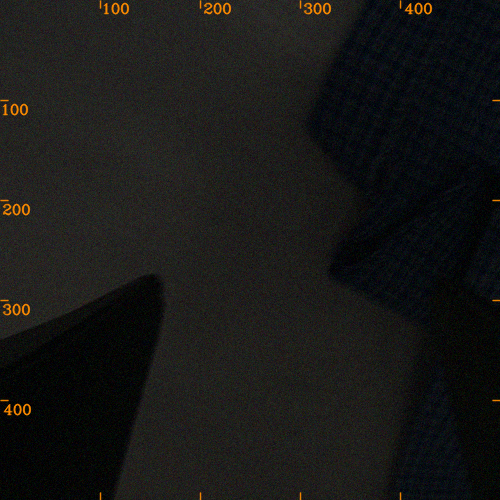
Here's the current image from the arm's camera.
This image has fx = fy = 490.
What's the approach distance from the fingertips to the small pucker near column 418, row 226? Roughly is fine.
Only counting the approach direction, the small pucker near column 418, row 226 is forward of the fingertip plane by 67 mm.
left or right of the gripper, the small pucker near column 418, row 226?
To reach the small pucker near column 418, row 226, the hand has to go right.
